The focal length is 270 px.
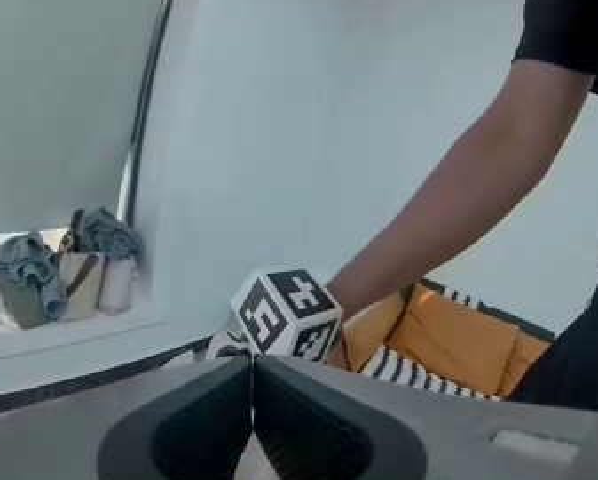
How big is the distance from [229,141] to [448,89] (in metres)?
1.190

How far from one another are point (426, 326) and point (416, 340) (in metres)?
0.083

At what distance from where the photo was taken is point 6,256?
21.17 inches

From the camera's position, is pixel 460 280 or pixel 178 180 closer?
pixel 178 180

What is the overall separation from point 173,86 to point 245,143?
39.0 centimetres

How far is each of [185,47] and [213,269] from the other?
3.090 ft

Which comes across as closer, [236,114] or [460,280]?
[236,114]

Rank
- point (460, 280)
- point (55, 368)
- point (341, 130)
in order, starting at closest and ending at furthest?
point (55, 368), point (460, 280), point (341, 130)

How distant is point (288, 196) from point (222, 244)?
18.41 inches

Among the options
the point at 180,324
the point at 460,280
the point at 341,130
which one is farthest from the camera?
the point at 341,130

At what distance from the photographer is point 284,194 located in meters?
1.422

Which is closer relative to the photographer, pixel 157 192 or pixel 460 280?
pixel 157 192

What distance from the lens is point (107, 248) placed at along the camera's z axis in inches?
31.53

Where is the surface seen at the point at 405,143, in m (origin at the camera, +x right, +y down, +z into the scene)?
(0.601, -0.522, 1.413)

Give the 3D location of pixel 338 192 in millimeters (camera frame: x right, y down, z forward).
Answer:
(241, -284, 1630)

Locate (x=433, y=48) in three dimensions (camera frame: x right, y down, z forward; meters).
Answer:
(0.794, -1.035, 1.247)

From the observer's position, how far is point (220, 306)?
1.344 metres

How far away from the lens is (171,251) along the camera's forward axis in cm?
98.4

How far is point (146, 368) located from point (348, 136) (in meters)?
1.665

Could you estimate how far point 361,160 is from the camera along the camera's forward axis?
153.9 centimetres

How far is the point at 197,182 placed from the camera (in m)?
0.975

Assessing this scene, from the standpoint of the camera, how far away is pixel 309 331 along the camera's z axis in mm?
217

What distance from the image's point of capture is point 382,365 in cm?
106.2
